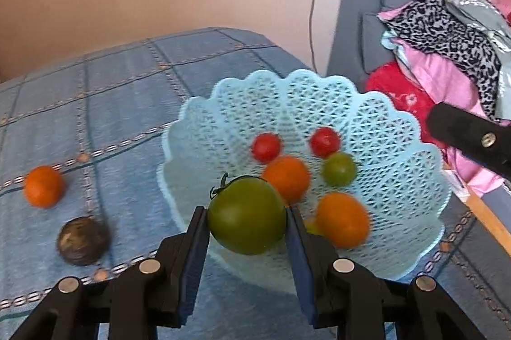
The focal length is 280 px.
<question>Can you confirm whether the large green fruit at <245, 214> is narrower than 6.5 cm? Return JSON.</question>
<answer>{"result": true}</answer>
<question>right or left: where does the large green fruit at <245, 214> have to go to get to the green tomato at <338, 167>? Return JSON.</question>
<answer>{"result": "right"}</answer>
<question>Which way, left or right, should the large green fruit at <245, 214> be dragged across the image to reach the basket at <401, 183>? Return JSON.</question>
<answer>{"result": "right"}</answer>
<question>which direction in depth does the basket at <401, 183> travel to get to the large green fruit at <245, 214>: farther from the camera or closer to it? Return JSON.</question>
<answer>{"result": "closer"}</answer>
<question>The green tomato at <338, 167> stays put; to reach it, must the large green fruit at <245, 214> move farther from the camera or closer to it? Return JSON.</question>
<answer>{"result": "farther"}</answer>
